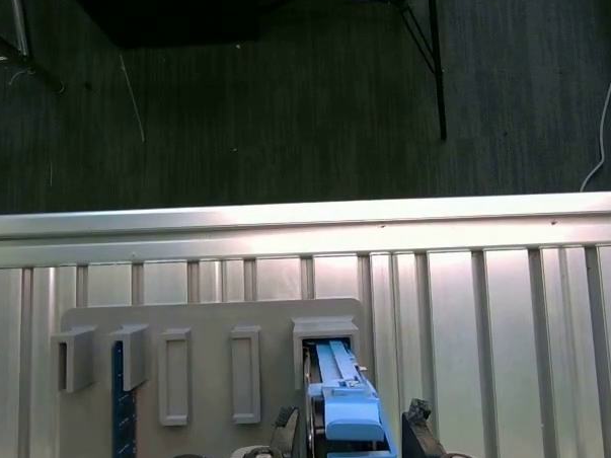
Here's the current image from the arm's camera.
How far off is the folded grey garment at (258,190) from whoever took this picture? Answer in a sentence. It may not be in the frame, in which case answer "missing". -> missing
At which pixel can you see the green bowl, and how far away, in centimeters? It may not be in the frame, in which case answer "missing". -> missing
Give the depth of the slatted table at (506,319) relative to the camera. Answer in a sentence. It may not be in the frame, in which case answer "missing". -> From the viewpoint of this photo, the slatted table at (506,319) is 27.7 cm away.
